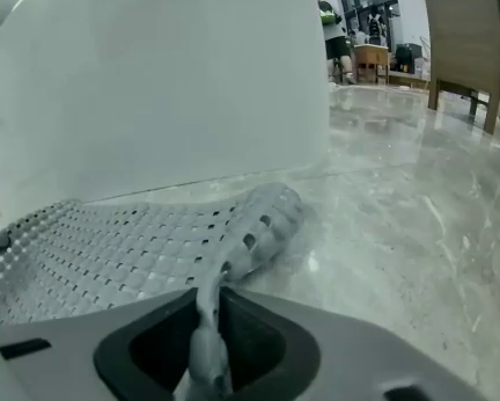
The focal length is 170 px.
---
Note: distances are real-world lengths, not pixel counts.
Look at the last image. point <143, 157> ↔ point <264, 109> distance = 25.4 cm.
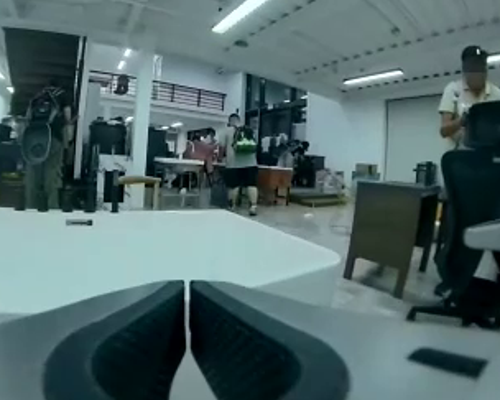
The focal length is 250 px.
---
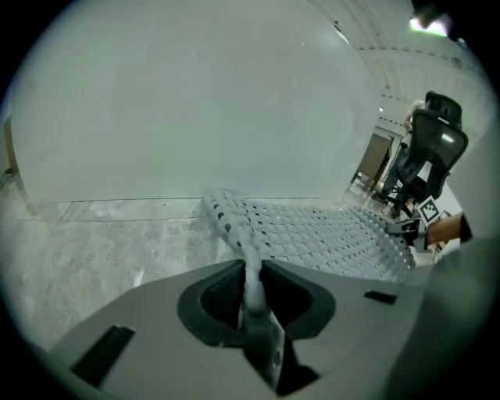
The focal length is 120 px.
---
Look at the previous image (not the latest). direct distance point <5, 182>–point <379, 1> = 530.8 cm.
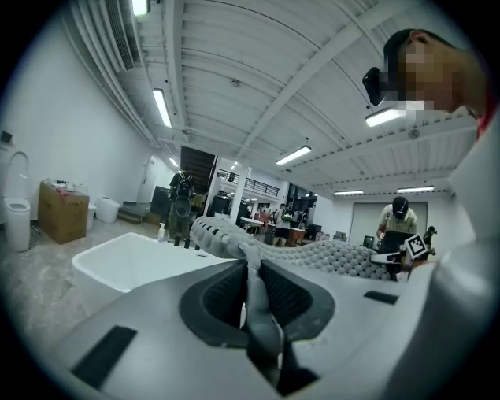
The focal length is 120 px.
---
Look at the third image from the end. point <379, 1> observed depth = 244.7 cm.
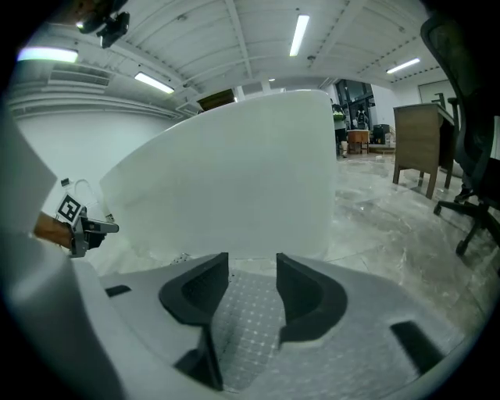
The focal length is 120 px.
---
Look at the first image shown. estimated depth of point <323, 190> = 27.2 cm.
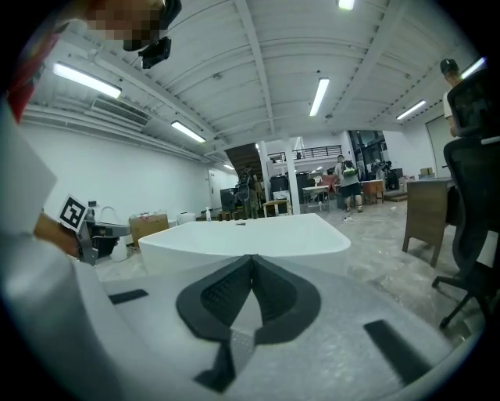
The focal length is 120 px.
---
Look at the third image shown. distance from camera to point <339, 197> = 53.9 cm.
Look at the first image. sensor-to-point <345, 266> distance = 16.6 cm.
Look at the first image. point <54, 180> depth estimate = 29.8 cm.
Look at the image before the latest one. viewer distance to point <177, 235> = 49.4 cm.
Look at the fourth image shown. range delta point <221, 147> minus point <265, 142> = 66.6 cm.
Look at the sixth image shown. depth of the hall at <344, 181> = 276.0 cm.
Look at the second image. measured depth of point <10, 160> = 231.0 cm.
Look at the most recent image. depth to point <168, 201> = 332.8 cm.
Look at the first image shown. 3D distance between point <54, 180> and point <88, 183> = 14.3 cm.
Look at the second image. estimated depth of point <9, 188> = 218.3 cm.
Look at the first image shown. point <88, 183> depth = 31.9 cm.
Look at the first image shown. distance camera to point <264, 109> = 29.1 cm.
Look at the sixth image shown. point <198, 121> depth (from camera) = 244.3 cm.
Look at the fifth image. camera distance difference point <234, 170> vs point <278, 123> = 6.4 cm.
